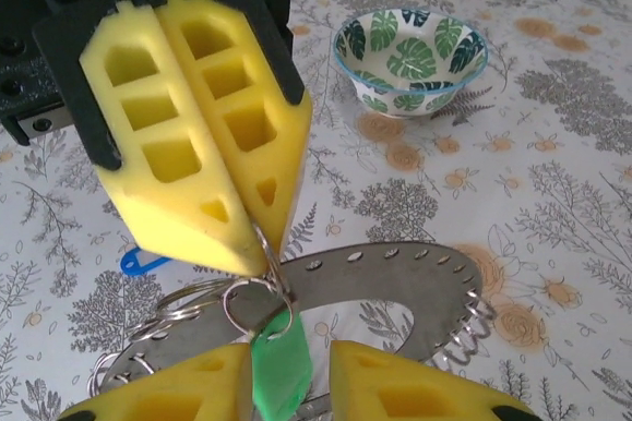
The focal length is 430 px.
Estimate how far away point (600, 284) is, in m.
0.264
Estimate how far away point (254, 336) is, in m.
0.111
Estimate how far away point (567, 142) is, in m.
0.343
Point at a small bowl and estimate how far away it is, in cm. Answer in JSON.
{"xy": [407, 58], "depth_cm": 39.4}
